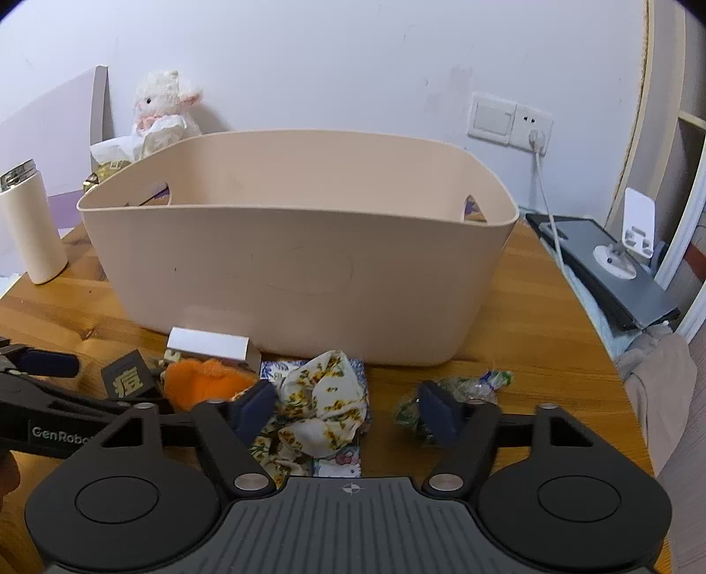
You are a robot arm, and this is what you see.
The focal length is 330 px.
### What distance separates the floral cloth @ [322, 406] from the camera? Report lengths in cm. Just the number.
14.8

### Between the bin @ [309, 274] and the floral cloth @ [322, 406], how far is it? Report lengths in cm. Just the number.
6.5

### What distance is the bin @ [309, 274] from the camera at? Report lengths in cm. Just the number.
16.3

### Next, the distance between the white stand @ [618, 274] and the green wrapper @ [463, 389]. Report lengths in cm. Just the number.
46.5

### am i right that the green wrapper @ [463, 389] is further from camera than the point at [585, 101]
nope

### The white stand @ [618, 274] is how far from the camera? Report lengths in cm. Just the number.
42.7

### Could you work out the distance between the point at [253, 64] and the point at [282, 413]? Report lengths in cm. Just the number.
61.7

### The point at [245, 221] is it farther from camera than the point at [397, 459]?
nope

